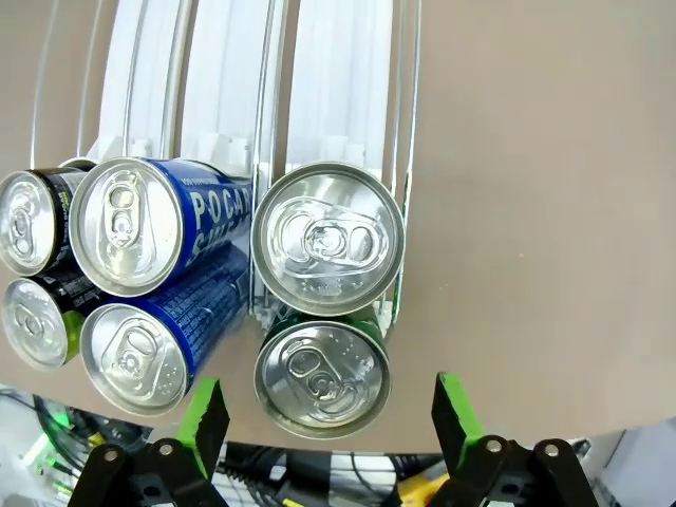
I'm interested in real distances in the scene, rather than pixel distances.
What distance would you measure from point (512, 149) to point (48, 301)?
1.005ft

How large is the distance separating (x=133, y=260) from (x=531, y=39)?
0.991ft

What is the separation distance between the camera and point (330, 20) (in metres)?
0.227

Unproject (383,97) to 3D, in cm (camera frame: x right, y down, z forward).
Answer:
(3.0, -11.1, 24.0)

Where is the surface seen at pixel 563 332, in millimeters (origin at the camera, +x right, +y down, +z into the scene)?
(192, 59, 287)

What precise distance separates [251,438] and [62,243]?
0.232m

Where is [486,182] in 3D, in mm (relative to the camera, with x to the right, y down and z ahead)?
(106, -59, 260)

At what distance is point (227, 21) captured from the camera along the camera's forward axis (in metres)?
0.226

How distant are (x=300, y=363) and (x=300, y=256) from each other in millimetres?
39

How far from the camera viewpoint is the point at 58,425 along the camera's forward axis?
454 mm

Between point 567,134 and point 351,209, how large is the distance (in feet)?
0.760

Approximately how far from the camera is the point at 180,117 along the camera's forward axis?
0.241 m

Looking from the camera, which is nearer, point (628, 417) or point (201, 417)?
point (201, 417)

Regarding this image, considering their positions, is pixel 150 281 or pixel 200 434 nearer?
pixel 200 434

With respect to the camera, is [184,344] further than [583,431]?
No

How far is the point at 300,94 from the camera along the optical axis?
239mm

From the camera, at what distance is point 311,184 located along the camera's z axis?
0.122 meters

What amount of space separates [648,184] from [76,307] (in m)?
0.430

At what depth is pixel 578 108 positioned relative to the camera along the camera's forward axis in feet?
0.809

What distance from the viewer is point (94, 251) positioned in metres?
0.123

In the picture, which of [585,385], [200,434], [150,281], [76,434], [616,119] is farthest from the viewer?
[76,434]

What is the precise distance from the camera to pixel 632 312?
0.286 m

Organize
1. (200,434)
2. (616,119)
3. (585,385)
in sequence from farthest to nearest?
(585,385) → (616,119) → (200,434)
